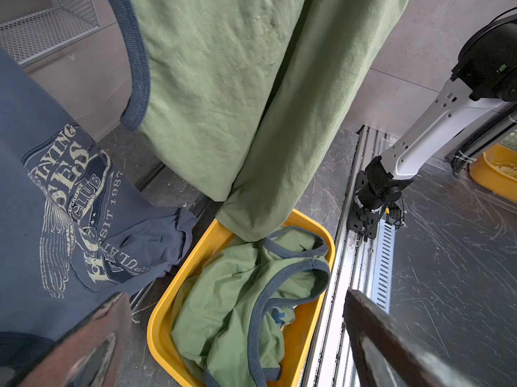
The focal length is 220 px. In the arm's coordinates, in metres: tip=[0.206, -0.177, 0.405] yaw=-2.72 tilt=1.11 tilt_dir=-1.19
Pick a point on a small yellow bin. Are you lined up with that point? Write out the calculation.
Small yellow bin: at (217, 237)
Going straight down, the gripper lands at: (222, 342)
Gap right in the picture ≈ -0.017 m
Gap up in the picture ≈ 0.184 m
Picture right, in the arm's axes = (cos(yaw), sin(yaw)) = (cos(-2.72), sin(-2.72)) = (-0.912, -0.409)
Picture up, in the arm's axes = (-sin(yaw), cos(yaw)) = (0.409, -0.912)
Move = gap right × picture right + gap up × picture up = -0.017 × (-0.912, -0.409) + 0.184 × (0.409, -0.912) = (0.091, -0.161) m
Target = tip + move = (0.206, -0.177) + (0.091, -0.161) = (0.297, -0.338) m
Length of the move = √(0.091² + (-0.161)²) = 0.185 m
Lined up (within 0.02 m)? 0.185 ≥ 0.02, so no
